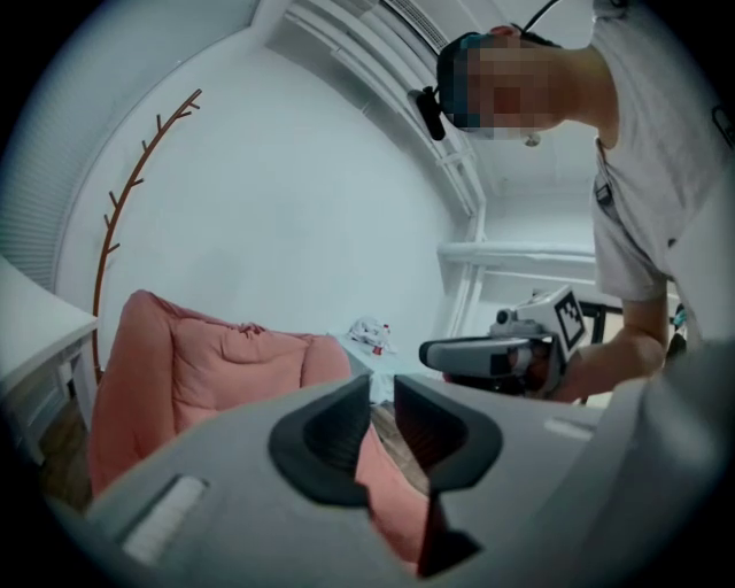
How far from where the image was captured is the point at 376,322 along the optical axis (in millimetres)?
1559

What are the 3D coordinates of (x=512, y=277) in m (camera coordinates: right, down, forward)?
(1.800, -0.186, 1.861)

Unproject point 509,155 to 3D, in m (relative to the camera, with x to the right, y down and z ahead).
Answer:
(1.810, -1.800, 1.562)

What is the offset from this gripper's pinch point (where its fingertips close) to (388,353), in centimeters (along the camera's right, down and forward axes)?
(12.4, 42.9, 120.3)

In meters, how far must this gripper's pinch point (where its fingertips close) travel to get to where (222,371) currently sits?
0.45

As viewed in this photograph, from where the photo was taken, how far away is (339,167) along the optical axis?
3.898ft

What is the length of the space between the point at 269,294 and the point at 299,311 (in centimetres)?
23.7

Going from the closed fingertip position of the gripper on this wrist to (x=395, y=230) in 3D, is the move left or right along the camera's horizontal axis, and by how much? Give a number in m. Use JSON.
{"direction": "right", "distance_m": 0.226}

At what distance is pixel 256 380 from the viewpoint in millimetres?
385

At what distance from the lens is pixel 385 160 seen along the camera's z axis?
4.801 ft

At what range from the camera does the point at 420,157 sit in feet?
5.90

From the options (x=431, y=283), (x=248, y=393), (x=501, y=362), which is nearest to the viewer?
(x=501, y=362)

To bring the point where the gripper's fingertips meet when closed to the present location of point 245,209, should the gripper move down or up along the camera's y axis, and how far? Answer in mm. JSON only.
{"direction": "up", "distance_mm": 547}

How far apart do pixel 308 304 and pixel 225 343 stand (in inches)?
33.27

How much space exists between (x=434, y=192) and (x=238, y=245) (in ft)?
7.36

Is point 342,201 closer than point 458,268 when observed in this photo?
Yes

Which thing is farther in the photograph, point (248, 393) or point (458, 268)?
point (458, 268)

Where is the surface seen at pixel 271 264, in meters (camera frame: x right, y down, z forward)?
(-0.634, -0.172, 1.002)

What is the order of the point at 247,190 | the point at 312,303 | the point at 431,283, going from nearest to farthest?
the point at 247,190 → the point at 312,303 → the point at 431,283

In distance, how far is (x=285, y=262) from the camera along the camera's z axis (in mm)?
1056

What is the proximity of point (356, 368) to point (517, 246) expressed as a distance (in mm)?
1890

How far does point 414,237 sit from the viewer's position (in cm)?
184.2

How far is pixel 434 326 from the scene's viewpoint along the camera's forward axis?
92.85 inches

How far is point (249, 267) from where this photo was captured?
0.92 m

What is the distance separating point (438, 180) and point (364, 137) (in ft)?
4.12

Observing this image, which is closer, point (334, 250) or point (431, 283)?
point (334, 250)

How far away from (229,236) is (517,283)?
9.316 feet
